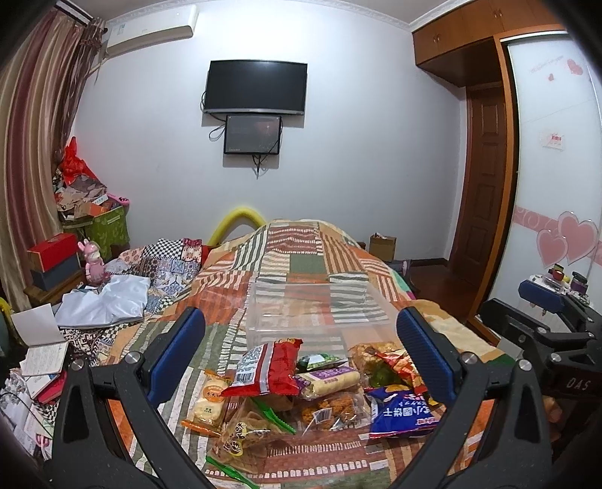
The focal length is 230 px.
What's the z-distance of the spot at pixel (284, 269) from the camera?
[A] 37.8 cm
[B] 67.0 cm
B
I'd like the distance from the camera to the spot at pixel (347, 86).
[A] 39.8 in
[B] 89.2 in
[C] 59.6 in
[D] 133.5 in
C
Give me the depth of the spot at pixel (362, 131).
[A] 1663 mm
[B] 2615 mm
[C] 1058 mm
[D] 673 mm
A
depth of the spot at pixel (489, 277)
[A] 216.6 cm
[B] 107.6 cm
B
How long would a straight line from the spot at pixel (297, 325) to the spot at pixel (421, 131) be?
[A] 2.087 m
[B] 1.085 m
A
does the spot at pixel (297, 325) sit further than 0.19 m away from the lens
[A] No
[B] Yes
B
